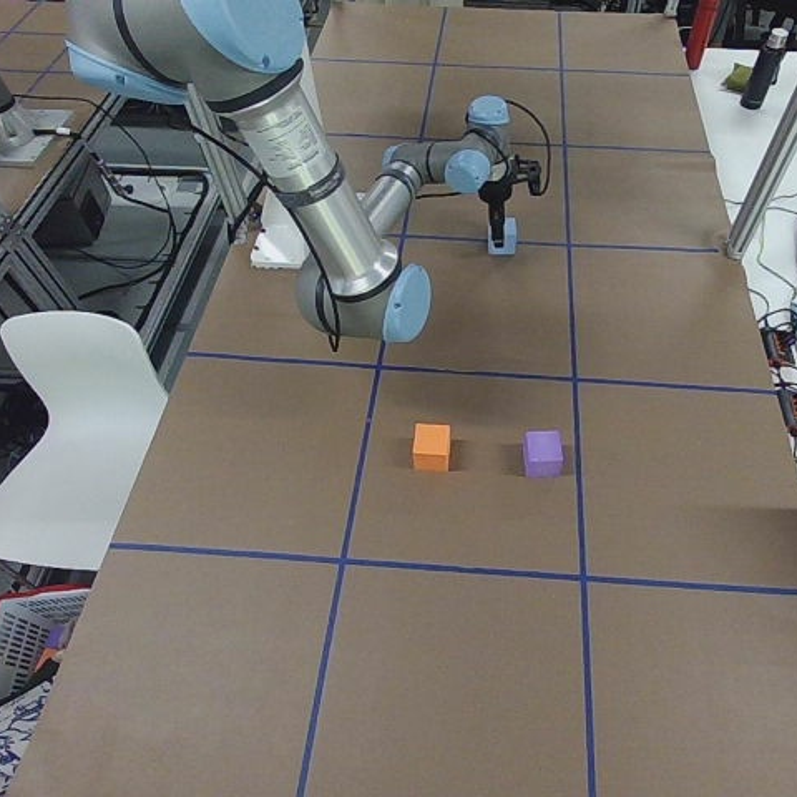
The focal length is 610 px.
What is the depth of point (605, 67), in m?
1.958
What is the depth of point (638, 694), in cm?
90.6
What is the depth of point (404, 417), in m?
1.179
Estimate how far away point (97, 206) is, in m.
2.512
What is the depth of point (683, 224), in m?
1.504
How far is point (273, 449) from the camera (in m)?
1.143
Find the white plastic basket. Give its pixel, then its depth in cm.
(12, 640), 161.0 cm
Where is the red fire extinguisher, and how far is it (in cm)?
(703, 25), 199.3 cm
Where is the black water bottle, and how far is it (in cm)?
(766, 72), 190.8 cm
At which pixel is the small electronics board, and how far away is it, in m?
(792, 387), 1.298 m
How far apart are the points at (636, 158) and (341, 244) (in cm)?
113.6
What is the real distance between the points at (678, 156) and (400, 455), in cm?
115.0
